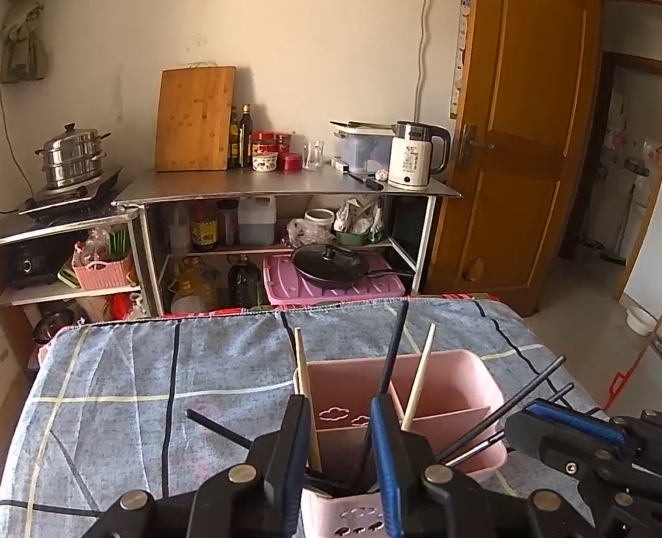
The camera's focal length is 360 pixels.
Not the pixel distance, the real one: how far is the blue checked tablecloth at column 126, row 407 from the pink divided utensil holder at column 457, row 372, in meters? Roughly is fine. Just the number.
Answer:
0.37
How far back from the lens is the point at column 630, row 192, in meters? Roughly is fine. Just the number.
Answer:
2.77
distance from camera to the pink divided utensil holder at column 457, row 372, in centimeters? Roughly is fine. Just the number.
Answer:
28
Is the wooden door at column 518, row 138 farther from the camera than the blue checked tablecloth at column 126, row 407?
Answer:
yes
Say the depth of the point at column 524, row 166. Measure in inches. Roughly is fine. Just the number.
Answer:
55
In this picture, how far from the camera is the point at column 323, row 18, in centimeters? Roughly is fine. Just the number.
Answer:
127
